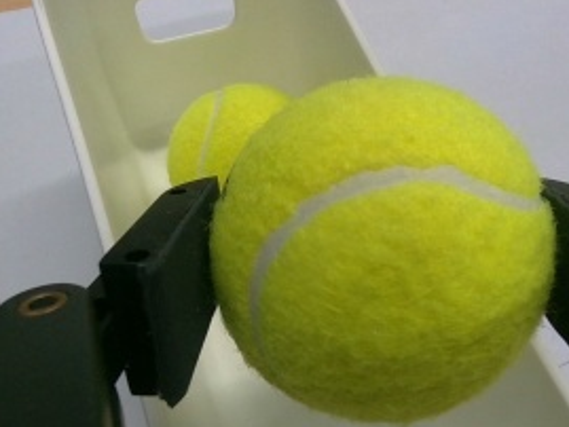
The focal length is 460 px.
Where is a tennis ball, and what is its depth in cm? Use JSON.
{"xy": [383, 227], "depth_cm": 7.4}
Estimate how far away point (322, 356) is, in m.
0.079
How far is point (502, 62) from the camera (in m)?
0.290
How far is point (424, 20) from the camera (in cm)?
29.9
